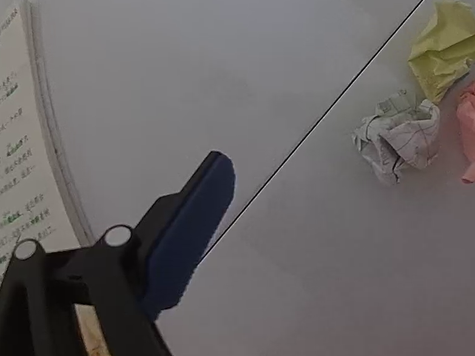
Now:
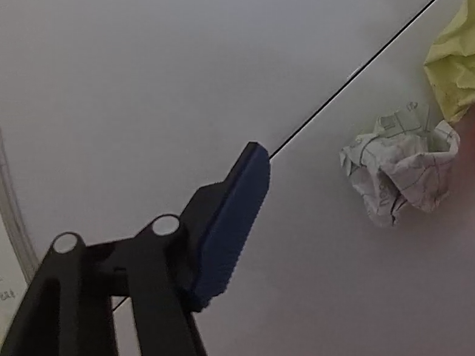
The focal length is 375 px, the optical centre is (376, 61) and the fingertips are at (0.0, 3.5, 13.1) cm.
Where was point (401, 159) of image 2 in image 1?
[394, 126]
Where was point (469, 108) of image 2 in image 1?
[447, 90]
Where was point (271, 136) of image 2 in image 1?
[295, 132]
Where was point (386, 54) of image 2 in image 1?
[378, 59]
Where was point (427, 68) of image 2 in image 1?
[411, 63]
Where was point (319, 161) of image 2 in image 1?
[335, 144]
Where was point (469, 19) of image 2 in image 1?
[439, 22]
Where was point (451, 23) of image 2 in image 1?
[426, 28]
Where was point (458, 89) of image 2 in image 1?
[436, 76]
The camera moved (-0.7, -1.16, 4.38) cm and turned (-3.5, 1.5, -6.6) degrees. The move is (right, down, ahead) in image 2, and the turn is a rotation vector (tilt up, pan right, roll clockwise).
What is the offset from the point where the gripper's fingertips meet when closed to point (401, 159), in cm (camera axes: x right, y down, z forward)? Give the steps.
In image 1: (394, 126)
Lens distortion: small
Corrected for the turn = (394, 126) rotated by (3.5, -1.5, 6.6) degrees = (378, 104)
Parallax in y = 104 - 159 = -55 px
Pixels from centre = 104 - 61 = 43 px
Depth = (focal length * move down - pixels from centre * move ahead) / parallax = (375 * (-1.16) - 43 * 4.38) / (-55) = (-435 - 188.34) / (-55) = -623.34 / (-55) = 11.3 cm
Right of the camera = (x - centre x) * depth / focal length = (401 - 376) * 11.3 / 375 = 0.8 cm
Down from the camera = (y - centre y) * depth / focal length = (159 - 61) * 11.3 / 375 = 3.0 cm
From the fingertips = (right, down, depth) - fingertips = (0.8, 3.0, 11.3) - (0.0, 3.5, 13.1) = (0.8, -0.5, -1.8) cm
Between the fingers? yes
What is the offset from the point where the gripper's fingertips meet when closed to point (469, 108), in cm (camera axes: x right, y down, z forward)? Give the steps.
In image 1: (447, 90)
Lens distortion: small
Corrected for the turn = (447, 90) rotated by (3.5, -1.5, 6.6) degrees = (434, 74)
Parallax in x = 434 - 469 = -35 px
Pixels from centre = 434 - 376 = 58 px
Depth = (focal length * move right - pixels from centre * move ahead) / parallax = (375 * (-0.7) - 58 * 4.38) / (-35) = (-262.5 - 254.04) / (-35) = -516.54 / (-35) = 14.8 cm
Right of the camera = (x - centre x) * depth / focal length = (469 - 376) * 14.8 / 375 = 3.7 cm
Down from the camera = (y - centre y) * depth / focal length = (108 - 61) * 14.8 / 375 = 1.9 cm
From the fingertips = (right, down, depth) - fingertips = (3.7, 1.9, 14.8) - (0.0, 3.5, 13.1) = (3.7, -1.6, 1.7) cm
Between the fingers? no
